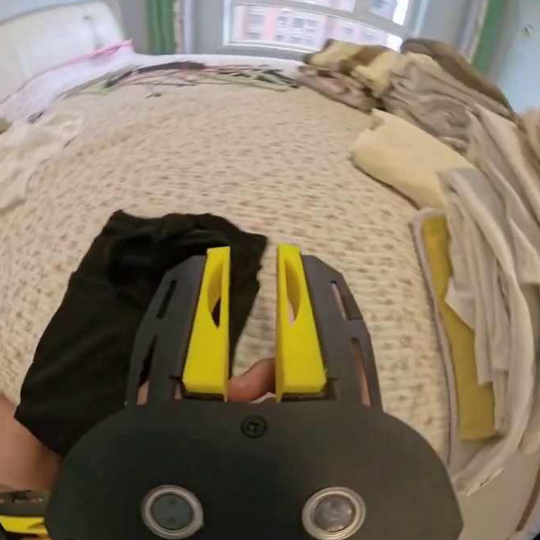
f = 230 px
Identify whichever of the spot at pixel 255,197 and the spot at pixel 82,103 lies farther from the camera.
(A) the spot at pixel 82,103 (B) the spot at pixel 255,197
A
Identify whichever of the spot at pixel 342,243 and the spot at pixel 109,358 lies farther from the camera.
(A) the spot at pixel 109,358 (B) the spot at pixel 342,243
B
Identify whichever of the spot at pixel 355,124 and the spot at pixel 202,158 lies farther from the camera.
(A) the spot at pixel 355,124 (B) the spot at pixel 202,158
A
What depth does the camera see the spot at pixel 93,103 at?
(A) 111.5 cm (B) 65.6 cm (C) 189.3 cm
B
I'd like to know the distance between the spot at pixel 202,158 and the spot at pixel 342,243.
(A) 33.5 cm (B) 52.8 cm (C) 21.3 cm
A
